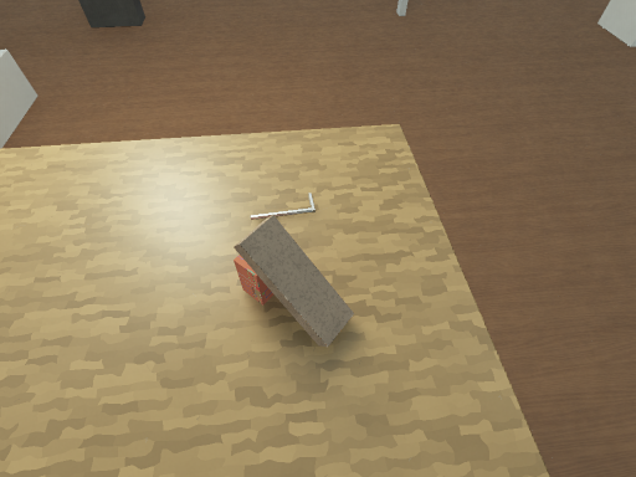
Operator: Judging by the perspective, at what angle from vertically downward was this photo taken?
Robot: 38 deg
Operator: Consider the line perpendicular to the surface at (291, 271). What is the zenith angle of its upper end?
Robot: 38 deg
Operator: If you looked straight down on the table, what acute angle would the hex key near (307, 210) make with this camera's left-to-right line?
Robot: 10 deg
